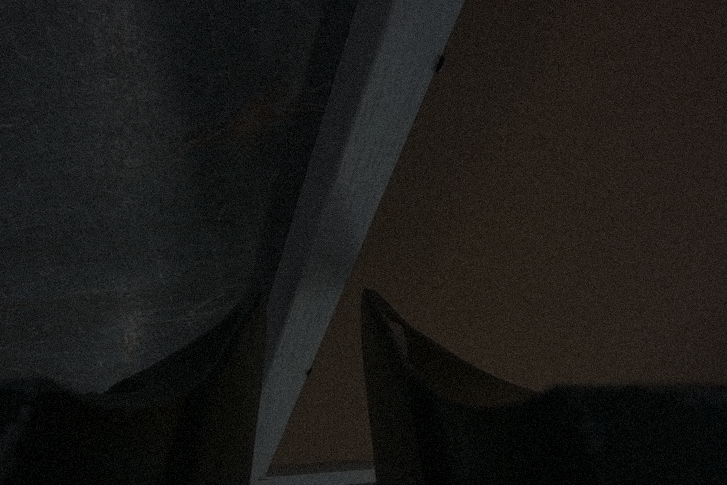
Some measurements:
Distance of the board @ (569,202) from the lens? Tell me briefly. Maybe 16.7 cm.
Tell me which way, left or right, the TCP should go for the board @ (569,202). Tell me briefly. Going by the photo, right.
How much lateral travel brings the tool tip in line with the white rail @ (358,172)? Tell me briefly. Close to 1.3 cm right.
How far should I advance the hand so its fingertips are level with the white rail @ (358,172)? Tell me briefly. 1.3 cm or so.
